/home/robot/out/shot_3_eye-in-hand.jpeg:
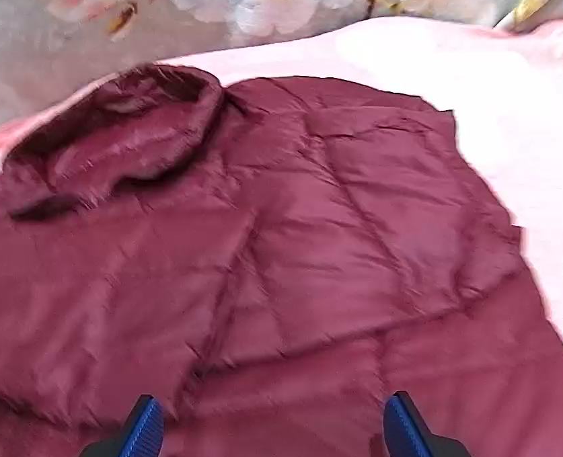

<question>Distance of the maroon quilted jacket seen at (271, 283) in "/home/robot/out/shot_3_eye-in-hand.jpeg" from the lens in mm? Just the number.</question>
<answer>204</answer>
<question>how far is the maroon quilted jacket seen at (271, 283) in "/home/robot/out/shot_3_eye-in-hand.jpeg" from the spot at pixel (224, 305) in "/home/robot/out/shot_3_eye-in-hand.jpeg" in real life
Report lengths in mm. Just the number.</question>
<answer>25</answer>
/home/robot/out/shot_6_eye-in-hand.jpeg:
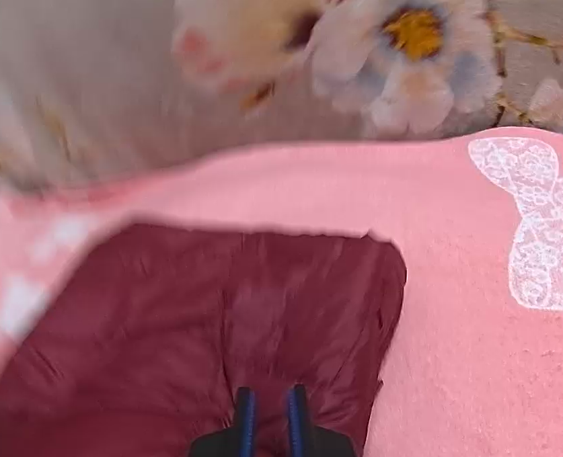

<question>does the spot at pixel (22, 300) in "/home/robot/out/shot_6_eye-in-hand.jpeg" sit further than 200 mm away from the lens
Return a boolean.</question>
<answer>True</answer>
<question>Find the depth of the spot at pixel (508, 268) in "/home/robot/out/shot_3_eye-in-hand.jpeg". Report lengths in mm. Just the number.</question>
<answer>182</answer>
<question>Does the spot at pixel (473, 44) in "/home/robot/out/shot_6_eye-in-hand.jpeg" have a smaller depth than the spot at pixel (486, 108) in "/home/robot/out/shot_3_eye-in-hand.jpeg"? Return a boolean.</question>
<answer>False</answer>
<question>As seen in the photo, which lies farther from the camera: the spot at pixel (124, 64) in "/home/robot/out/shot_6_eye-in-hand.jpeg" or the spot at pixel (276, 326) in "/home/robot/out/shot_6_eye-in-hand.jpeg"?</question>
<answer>spot at pixel (124, 64) in "/home/robot/out/shot_6_eye-in-hand.jpeg"</answer>
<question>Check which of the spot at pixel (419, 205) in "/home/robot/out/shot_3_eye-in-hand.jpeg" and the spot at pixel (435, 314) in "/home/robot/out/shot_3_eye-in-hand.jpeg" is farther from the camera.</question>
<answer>spot at pixel (419, 205) in "/home/robot/out/shot_3_eye-in-hand.jpeg"</answer>
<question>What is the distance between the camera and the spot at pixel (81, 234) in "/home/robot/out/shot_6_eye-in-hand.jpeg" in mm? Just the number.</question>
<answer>504</answer>
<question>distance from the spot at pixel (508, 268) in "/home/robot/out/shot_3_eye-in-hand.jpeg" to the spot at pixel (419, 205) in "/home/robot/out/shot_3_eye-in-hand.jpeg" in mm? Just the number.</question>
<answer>62</answer>
